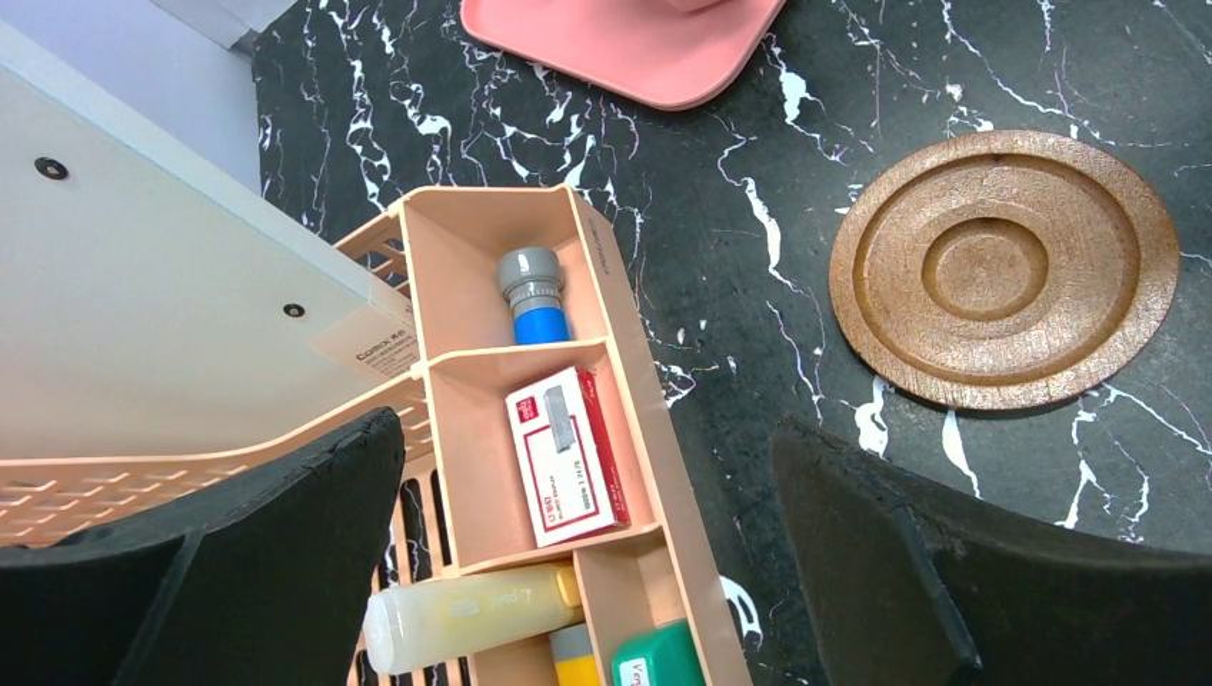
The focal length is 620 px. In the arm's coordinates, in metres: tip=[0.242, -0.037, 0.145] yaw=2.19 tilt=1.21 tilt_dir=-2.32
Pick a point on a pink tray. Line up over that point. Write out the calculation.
Pink tray: at (658, 53)
Where the gripper would land: (736, 467)
Gap right in the picture: about -0.026 m
Gap up in the picture: about 0.221 m
Picture right, in the arm's axes = (cos(yaw), sin(yaw)) = (cos(2.19), sin(2.19)) = (-0.580, 0.814)
Picture up, in the arm's axes = (-sin(yaw), cos(yaw)) = (-0.814, -0.580)
Move = gap right * picture right + gap up * picture up = -0.026 * (-0.580, 0.814) + 0.221 * (-0.814, -0.580) = (-0.165, -0.149) m
New position = tip + move = (0.242, -0.037) + (-0.165, -0.149) = (0.077, -0.186) m
Length of the move = sqrt((-0.165)^2 + (-0.149)^2) = 0.222 m
Lined up to begin with (within 0.02 m)? 0.222 >= 0.02, so no
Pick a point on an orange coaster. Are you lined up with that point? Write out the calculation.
Orange coaster: at (1004, 267)
Where the gripper would land: (736, 467)
Gap right in the picture: about 0.108 m
Gap up in the picture: about 0.067 m
Picture right, in the arm's axes = (cos(yaw), sin(yaw)) = (cos(2.19), sin(2.19)) = (-0.580, 0.814)
Picture up, in the arm's axes = (-sin(yaw), cos(yaw)) = (-0.814, -0.580)
Move = gap right * picture right + gap up * picture up = 0.108 * (-0.580, 0.814) + 0.067 * (-0.814, -0.580) = (-0.117, 0.049) m
New position = tip + move = (0.242, -0.037) + (-0.117, 0.049) = (0.125, 0.012) m
Length of the move = sqrt((-0.117)^2 + 0.049^2) = 0.127 m
Lined up (within 0.02 m)? 0.127 >= 0.02, so no
